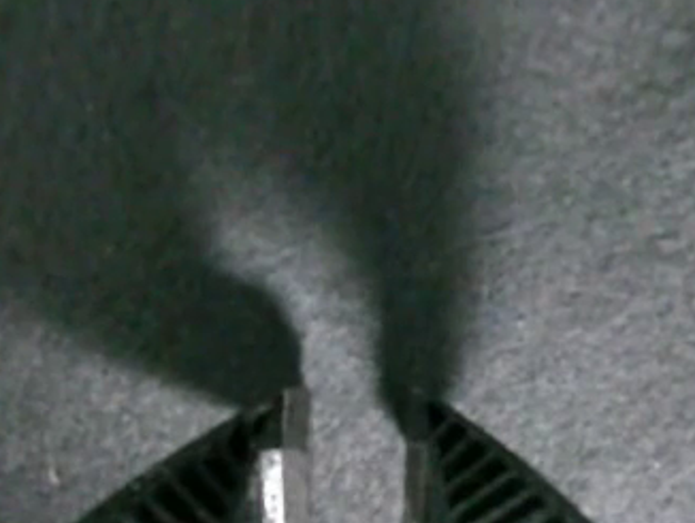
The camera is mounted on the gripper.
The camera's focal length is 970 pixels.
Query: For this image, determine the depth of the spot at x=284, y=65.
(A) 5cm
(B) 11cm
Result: B
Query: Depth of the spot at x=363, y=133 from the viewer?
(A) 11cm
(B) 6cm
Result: A
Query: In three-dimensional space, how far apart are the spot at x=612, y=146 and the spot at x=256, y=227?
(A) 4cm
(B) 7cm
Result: A
